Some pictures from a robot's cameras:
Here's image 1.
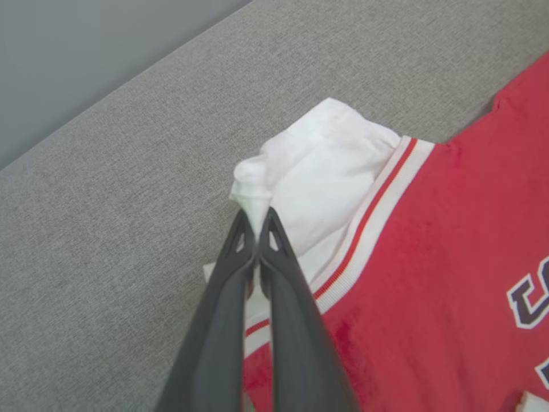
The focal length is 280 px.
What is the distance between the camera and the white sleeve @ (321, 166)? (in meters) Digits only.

0.163

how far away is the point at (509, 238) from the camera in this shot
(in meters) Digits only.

0.170

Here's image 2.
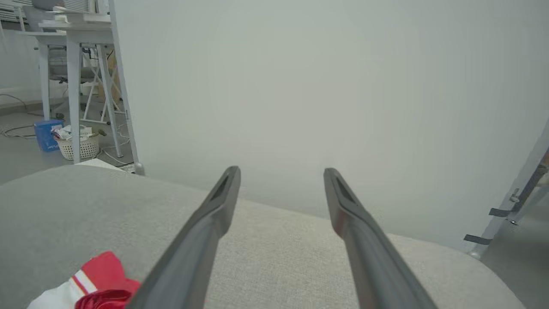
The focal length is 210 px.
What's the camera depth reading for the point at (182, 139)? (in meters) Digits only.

0.740

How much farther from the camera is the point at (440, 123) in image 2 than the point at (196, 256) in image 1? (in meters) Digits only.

0.313

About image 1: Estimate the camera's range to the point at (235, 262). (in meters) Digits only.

0.078

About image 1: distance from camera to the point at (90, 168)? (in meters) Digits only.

0.179

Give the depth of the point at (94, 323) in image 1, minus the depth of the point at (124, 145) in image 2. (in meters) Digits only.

-1.520

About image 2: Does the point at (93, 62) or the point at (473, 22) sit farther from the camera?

point at (93, 62)

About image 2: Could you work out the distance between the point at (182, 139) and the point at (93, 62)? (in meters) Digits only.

2.542

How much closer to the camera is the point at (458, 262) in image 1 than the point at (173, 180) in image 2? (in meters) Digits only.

0.663

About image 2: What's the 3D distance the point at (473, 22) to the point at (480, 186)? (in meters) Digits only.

0.368

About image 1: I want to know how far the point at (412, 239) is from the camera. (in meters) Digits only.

0.165

